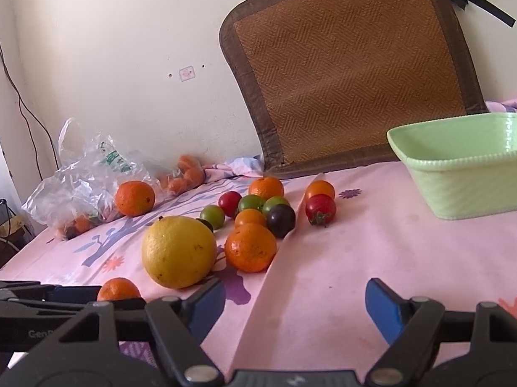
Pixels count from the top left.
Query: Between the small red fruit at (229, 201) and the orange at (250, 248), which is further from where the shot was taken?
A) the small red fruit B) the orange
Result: A)
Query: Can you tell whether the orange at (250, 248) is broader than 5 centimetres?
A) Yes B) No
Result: B)
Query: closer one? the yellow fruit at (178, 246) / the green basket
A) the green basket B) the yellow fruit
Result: A)
